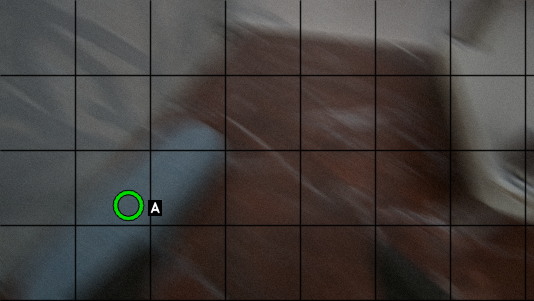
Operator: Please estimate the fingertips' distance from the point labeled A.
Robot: Around 113 mm.
